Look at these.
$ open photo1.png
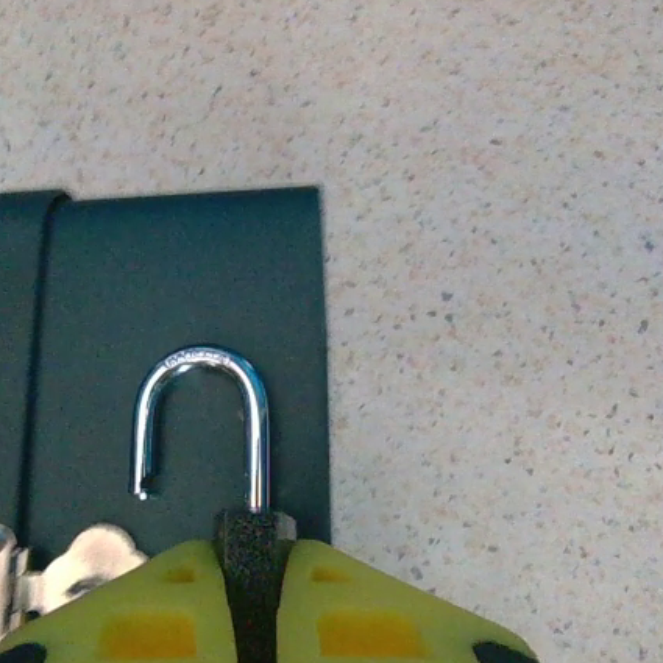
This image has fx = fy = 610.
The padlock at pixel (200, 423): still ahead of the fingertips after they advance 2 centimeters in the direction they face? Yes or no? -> Yes.
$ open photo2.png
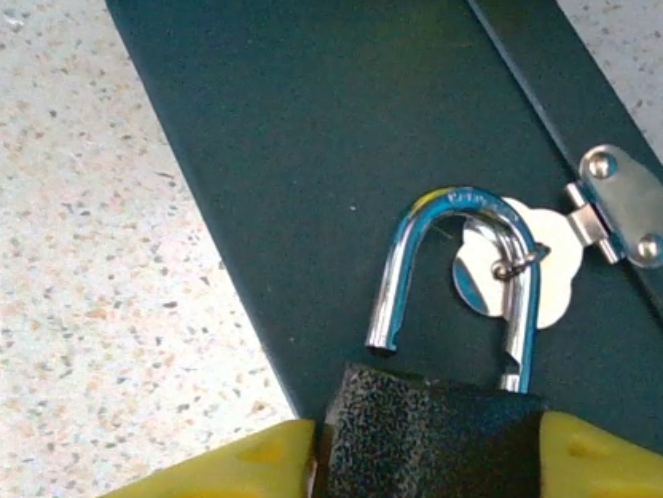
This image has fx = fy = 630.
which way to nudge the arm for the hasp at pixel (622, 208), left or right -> Right.
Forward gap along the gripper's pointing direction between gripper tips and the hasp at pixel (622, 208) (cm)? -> Roughly 2.9 centimeters.
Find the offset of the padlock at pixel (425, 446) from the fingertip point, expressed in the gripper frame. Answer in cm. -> Right: 0.0 centimeters, then up: 0.9 centimeters, then back: 0.8 centimeters.
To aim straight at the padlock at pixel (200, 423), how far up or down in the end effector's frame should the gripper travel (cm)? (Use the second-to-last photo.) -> Up: 0.7 centimeters.
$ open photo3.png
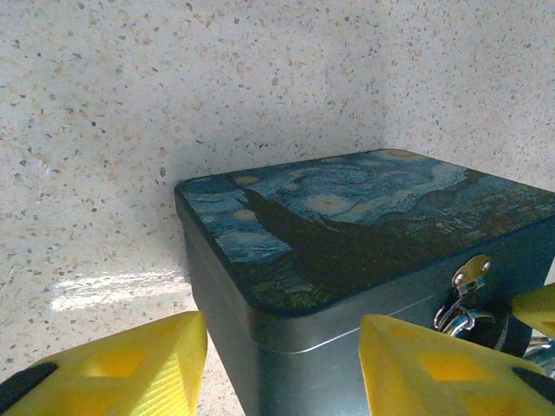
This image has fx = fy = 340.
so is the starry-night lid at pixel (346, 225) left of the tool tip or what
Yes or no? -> No.
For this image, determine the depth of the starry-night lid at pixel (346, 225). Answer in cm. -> Roughly 14.1 centimeters.
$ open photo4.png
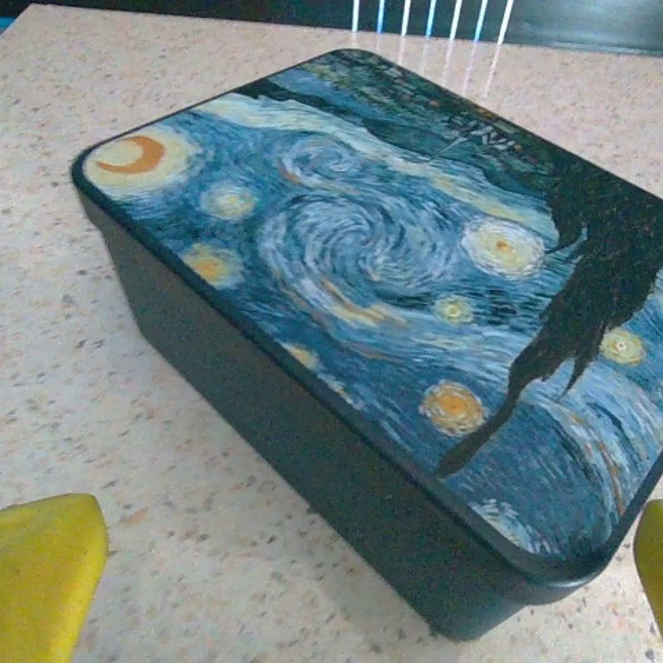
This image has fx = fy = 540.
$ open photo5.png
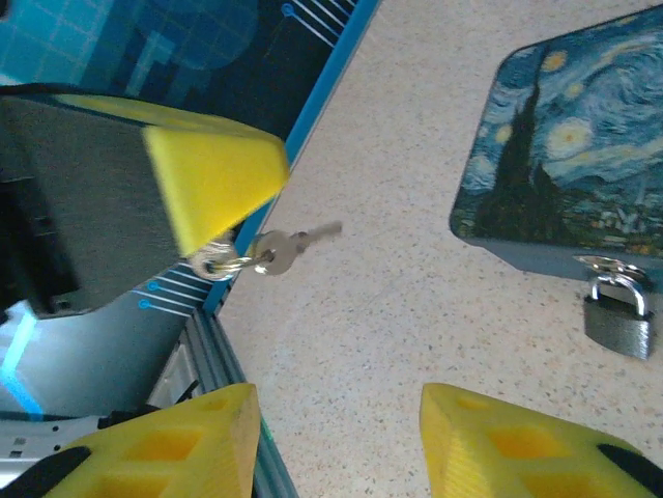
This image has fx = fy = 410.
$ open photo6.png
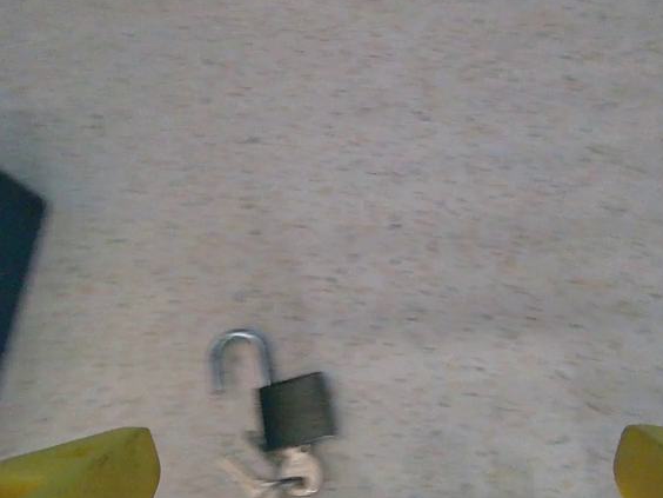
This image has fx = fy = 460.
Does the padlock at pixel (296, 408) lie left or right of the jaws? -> Left.
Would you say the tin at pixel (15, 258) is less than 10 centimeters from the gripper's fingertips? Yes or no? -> No.
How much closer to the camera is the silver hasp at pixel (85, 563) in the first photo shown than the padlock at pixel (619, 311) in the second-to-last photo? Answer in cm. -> 9.2 centimeters.
